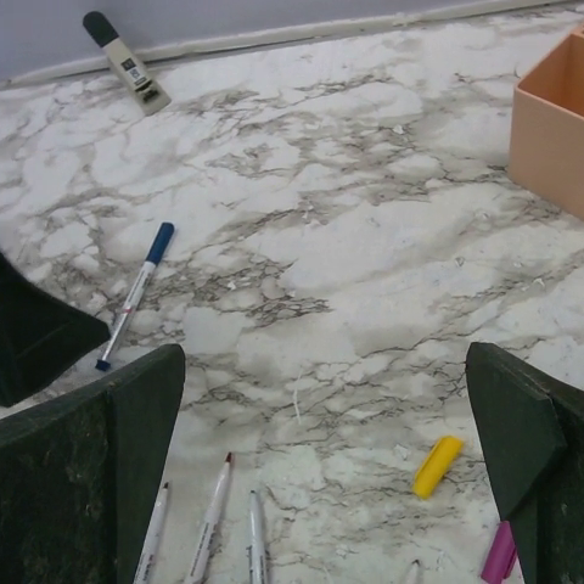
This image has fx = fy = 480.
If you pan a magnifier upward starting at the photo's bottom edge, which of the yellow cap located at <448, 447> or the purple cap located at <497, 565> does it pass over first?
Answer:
The purple cap
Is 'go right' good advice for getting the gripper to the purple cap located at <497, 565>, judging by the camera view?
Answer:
Yes
